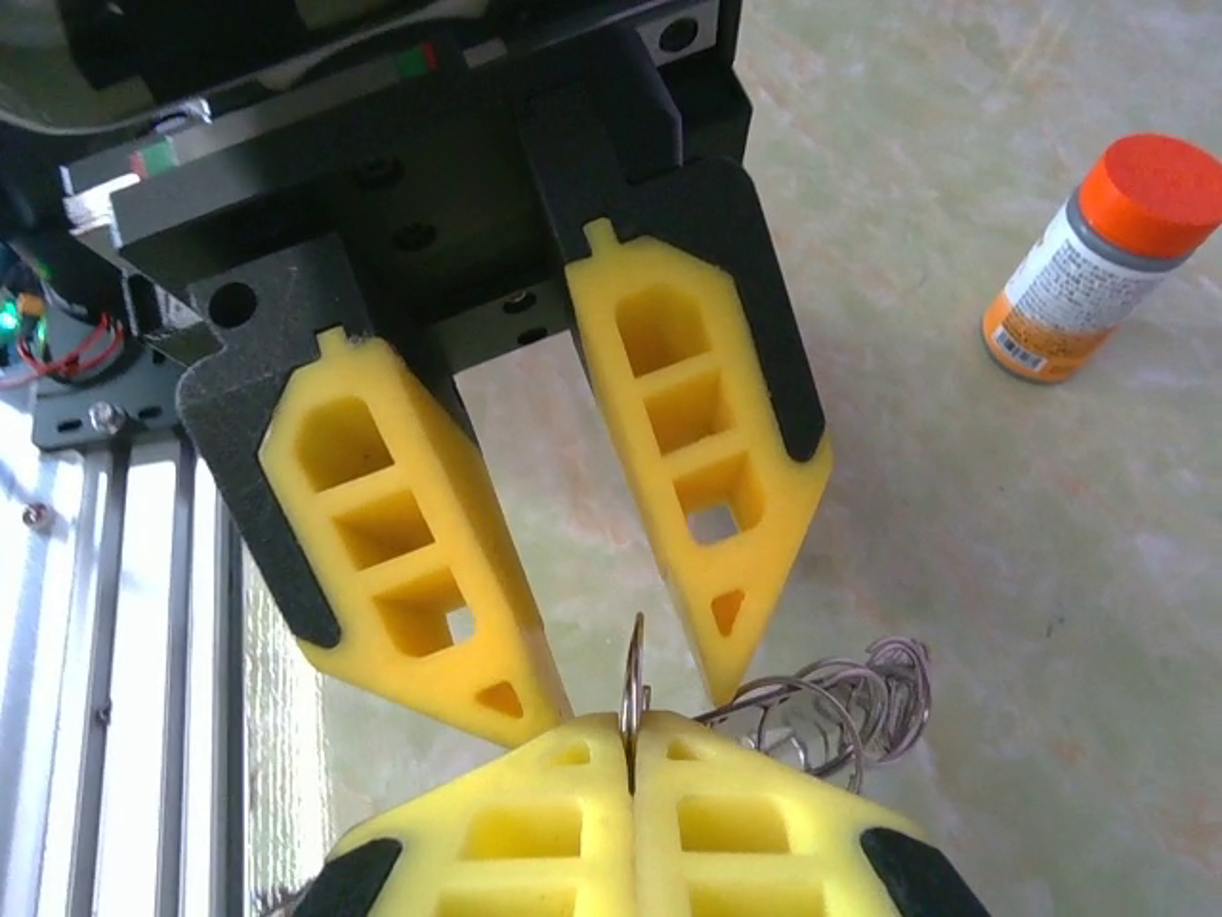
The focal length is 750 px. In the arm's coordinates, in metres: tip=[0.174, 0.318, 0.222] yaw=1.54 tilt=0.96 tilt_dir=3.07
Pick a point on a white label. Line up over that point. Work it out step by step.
White label: pixel (1066, 287)
Spot straight below the gripper: (604, 840)
Gap right in the picture ≈ 0.202 m
Gap up in the picture ≈ 0.206 m
Picture right, in the arm's axes = (cos(yaw), sin(yaw)) = (cos(1.54), sin(1.54)) = (0.031, 1.000)
Picture up, in the arm's axes = (-sin(yaw), cos(yaw)) = (-1.000, 0.031)
Move = gap right * picture right + gap up * picture up = 0.202 * (0.031, 1.000) + 0.206 * (-1.000, 0.031) = (-0.200, 0.208) m
Goal = tip + move = (0.174, 0.318) + (-0.200, 0.208) = (-0.026, 0.526) m
Distance to move = sqrt((-0.200)^2 + 0.208^2) = 0.289 m
Lined up to begin with (within 0.02 m)? 0.289 >= 0.02, so no
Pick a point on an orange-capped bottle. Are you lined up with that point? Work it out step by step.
Orange-capped bottle: pixel (1148, 205)
Spot straight below the gripper: (604, 840)
Gap right in the picture ≈ 0.208 m
Gap up in the picture ≈ 0.205 m
Picture right, in the arm's axes = (cos(yaw), sin(yaw)) = (cos(1.54), sin(1.54)) = (0.031, 1.000)
Picture up, in the arm's axes = (-sin(yaw), cos(yaw)) = (-1.000, 0.031)
Move = gap right * picture right + gap up * picture up = 0.208 * (0.031, 1.000) + 0.205 * (-1.000, 0.031) = (-0.199, 0.214) m
Goal = tip + move = (0.174, 0.318) + (-0.199, 0.214) = (-0.025, 0.532) m
Distance to move = sqrt((-0.199)^2 + 0.214^2) = 0.292 m
Lined up (within 0.02 m)? 0.292 >= 0.02, so no
